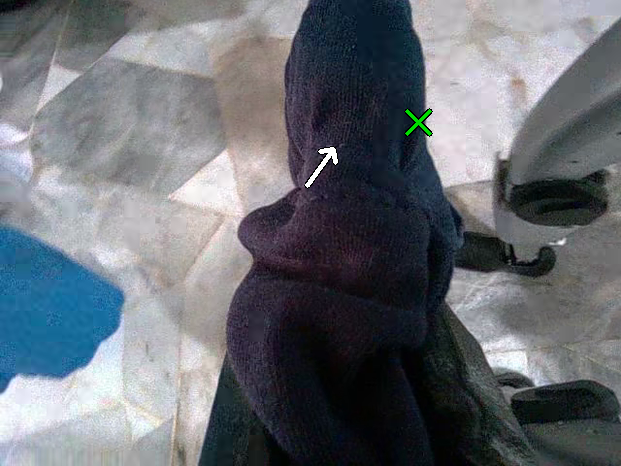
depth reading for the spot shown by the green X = 8.4 cm
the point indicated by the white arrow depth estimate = 7.5 cm
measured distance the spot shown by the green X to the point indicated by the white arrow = 2.2 cm
